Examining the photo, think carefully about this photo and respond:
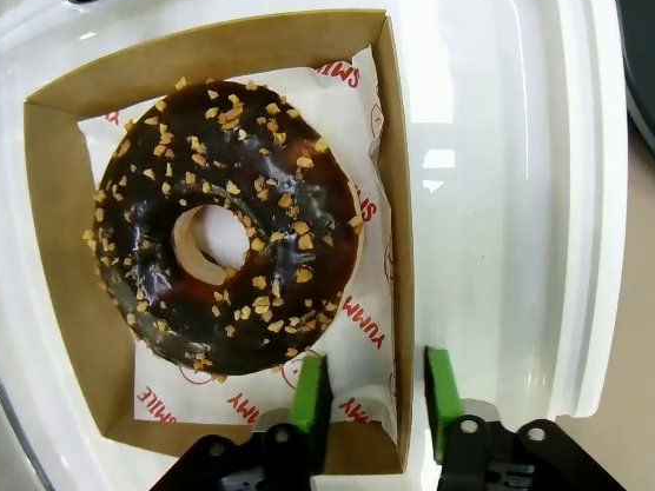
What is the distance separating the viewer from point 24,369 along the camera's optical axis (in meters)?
0.199

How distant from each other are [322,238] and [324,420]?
0.185ft

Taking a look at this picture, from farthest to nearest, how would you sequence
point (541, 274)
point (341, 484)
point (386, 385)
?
point (341, 484) > point (386, 385) > point (541, 274)

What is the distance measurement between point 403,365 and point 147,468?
168 millimetres

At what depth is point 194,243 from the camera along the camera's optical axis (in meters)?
0.153

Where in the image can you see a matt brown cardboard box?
(394, 199)

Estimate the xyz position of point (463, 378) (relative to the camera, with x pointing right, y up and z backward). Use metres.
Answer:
(0.053, -0.052, -0.156)

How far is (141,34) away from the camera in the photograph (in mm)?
144

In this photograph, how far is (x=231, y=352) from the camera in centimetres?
12.6

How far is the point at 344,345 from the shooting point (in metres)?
0.159

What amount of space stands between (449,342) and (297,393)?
63 millimetres

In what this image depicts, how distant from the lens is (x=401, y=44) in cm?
13.0

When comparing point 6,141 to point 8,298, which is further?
point 8,298

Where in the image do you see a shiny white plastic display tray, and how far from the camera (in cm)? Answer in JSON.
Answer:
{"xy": [497, 176], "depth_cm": 13.5}

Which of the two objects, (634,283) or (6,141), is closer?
(634,283)

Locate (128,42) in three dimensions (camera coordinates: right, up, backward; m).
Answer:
(-0.080, 0.081, -0.146)

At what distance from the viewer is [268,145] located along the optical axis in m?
0.114

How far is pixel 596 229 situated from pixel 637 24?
8.5cm

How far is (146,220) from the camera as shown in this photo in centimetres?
12.4
